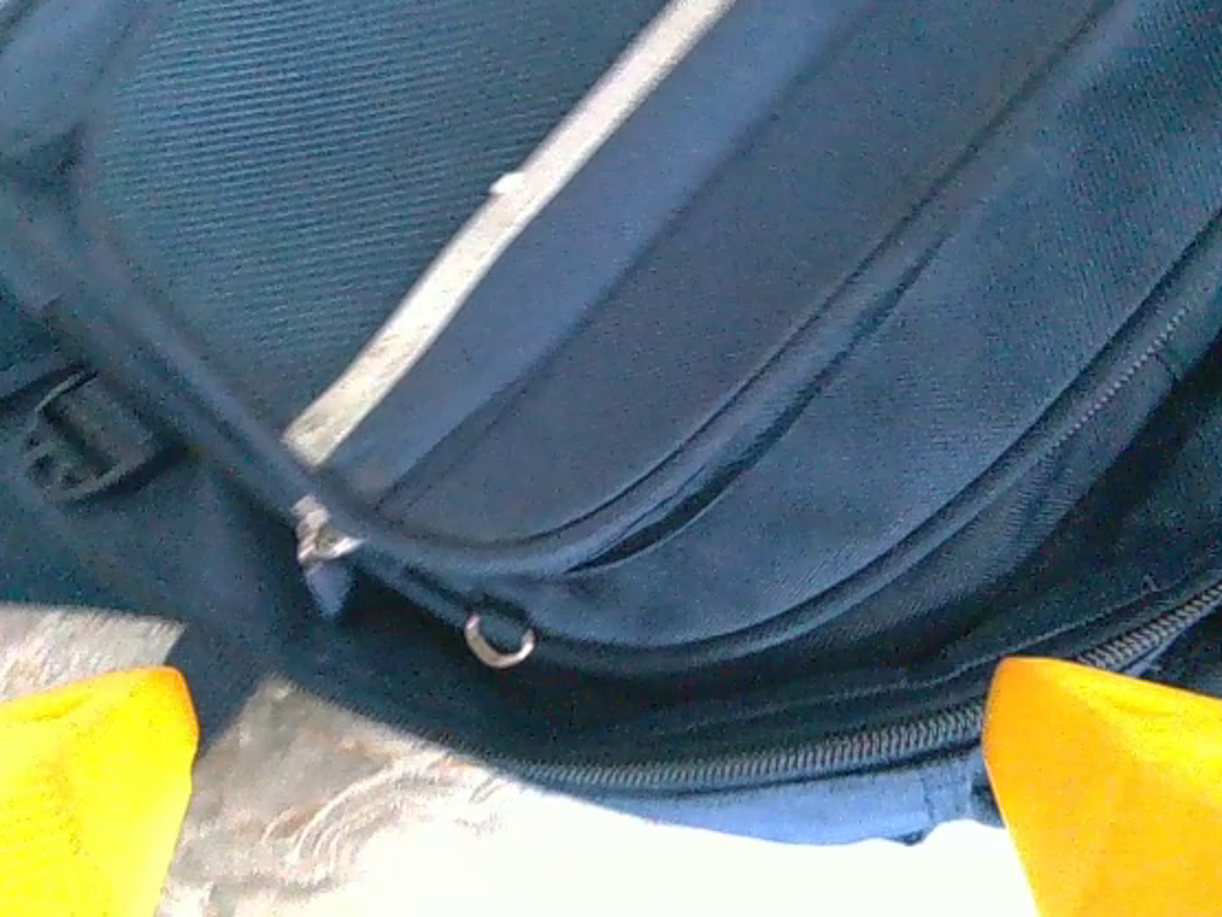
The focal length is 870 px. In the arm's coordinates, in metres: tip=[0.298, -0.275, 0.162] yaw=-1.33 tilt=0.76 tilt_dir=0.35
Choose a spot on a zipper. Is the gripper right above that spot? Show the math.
Zipper: pixel (952, 728)
Where the gripper would land: (624, 694)
Error right in the image ≈ 0.054 m
Error up in the image ≈ -0.005 m
Image right, in the arm's axes = (cos(yaw), sin(yaw)) = (cos(-1.33), sin(-1.33)) = (0.238, -0.971)
Image up, in the arm's axes = (-sin(yaw), cos(yaw)) = (0.971, 0.238)
Move = error right × image right + error up × image up = 0.054 × (0.238, -0.971) + (-0.005) × (0.971, 0.238) = (0.008, -0.054) m
Target = tip + move = (0.298, -0.275) + (0.008, -0.054) = (0.306, -0.329) m
Distance to move = √(0.008² + (-0.054)²) = 0.055 m
Lined up (within 0.02 m)? 0.055 ≥ 0.02, so no
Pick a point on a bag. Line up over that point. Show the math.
Bag: pixel (636, 322)
Where the gripper would land: (624, 694)
Error right in the image ≈ 0.005 m
Error up in the image ≈ 0.058 m
Image right, in the arm's axes = (cos(yaw), sin(yaw)) = (cos(-1.33), sin(-1.33)) = (0.238, -0.971)
Image up, in the arm's axes = (-sin(yaw), cos(yaw)) = (0.971, 0.238)
Move = error right × image right + error up × image up = 0.005 × (0.238, -0.971) + 0.058 × (0.971, 0.238) = (0.058, 0.009) m
Target = tip + move = (0.298, -0.275) + (0.058, 0.009) = (0.356, -0.266) m
Distance to move = √(0.058² + 0.009²) = 0.059 m
Lined up already (within 0.02 m)? 0.059 ≥ 0.02, so no
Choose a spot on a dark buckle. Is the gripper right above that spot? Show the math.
Dark buckle: pixel (84, 443)
Where the gripper would land: (624, 694)
Error right in the image ≈ -0.133 m
Error up in the image ≈ 0.057 m
Image right, in the arm's axes = (cos(yaw), sin(yaw)) = (cos(-1.33), sin(-1.33)) = (0.238, -0.971)
Image up, in the arm's axes = (-sin(yaw), cos(yaw)) = (0.971, 0.238)
Move = error right × image right + error up × image up = -0.133 × (0.238, -0.971) + 0.057 × (0.971, 0.238) = (0.024, 0.143) m
Target = tip + move = (0.298, -0.275) + (0.024, 0.143) = (0.322, -0.132) m
Distance to move = √(0.024² + 0.143²) = 0.145 m
Lined up (within 0.02 m)? 0.145 ≥ 0.02, so no
